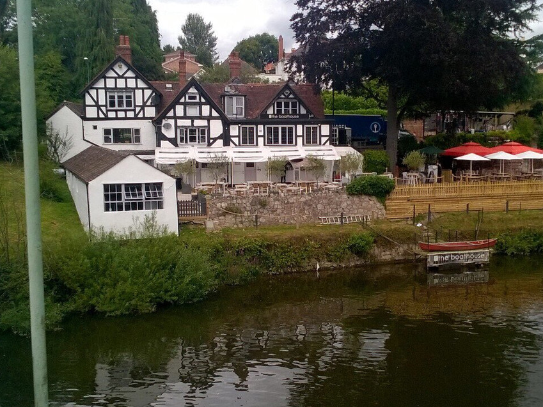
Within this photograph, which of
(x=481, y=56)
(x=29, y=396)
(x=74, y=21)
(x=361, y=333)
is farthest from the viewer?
(x=74, y=21)

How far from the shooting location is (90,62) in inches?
2032

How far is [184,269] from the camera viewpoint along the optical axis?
23.6 metres

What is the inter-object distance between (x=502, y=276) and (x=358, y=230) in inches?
278

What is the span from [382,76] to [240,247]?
14.2 metres

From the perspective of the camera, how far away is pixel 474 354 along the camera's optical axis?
1877cm

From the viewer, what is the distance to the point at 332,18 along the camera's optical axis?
3488cm

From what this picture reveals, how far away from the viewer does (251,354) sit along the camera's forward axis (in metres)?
19.5

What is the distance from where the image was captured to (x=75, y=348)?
19.9 meters

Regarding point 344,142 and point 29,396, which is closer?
point 29,396

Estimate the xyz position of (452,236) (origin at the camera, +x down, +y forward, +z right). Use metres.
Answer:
(1.69, 30.61, 9.35)

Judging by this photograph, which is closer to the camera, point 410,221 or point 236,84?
point 410,221

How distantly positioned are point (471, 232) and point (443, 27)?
436 inches

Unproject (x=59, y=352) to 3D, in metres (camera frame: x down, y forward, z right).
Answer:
(4.80, 19.64, -6.80)

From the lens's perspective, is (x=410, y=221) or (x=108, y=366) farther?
(x=410, y=221)

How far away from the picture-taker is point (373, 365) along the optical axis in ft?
59.9

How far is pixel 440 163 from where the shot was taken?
133ft

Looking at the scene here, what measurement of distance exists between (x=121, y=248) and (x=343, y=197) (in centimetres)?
1276

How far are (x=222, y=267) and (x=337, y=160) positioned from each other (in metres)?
12.6

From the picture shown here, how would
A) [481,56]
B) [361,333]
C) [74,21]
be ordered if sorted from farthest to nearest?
[74,21]
[481,56]
[361,333]

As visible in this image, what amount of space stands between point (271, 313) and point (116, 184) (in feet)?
29.5

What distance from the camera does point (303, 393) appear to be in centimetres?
1655

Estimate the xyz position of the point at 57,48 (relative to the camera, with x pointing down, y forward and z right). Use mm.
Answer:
(-14109, 55560, -19442)
